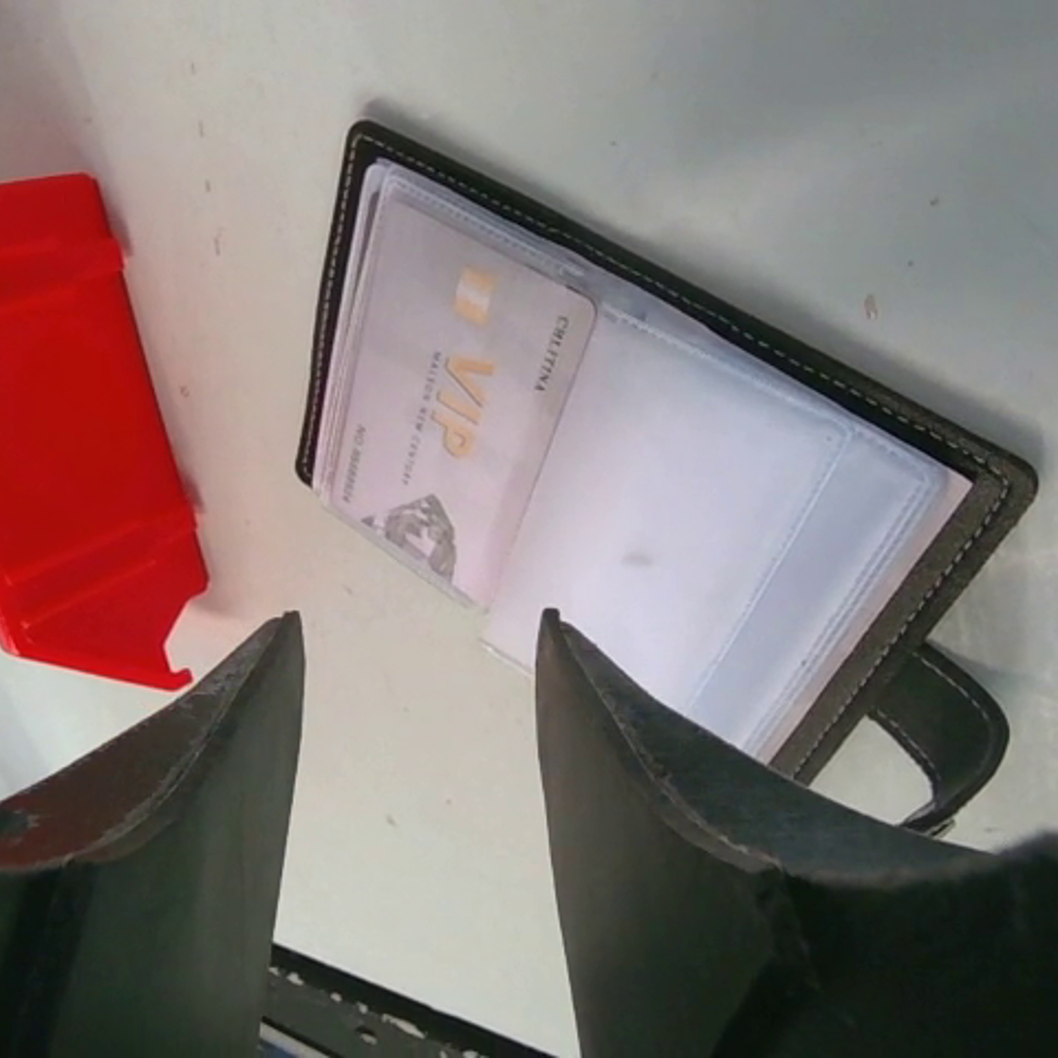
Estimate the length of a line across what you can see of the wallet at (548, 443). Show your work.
Real span ~ 16.2 cm
Edges: (315, 319), (940, 652)
Span in the image = sqrt((940 - 315)**2 + (652 - 319)**2) = 708 px
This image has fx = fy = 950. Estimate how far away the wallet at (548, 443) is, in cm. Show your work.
Distance from the camera = focal length * real span / span in the image = 950 * 16.2 / 708 = 21.7 cm
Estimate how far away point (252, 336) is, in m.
0.278
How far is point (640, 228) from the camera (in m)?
0.186
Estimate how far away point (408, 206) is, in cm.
20.7
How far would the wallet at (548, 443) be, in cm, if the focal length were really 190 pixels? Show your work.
Distance from the camera = focal length * real span / span in the image = 190 * 16.2 / 708 = 4.3 cm
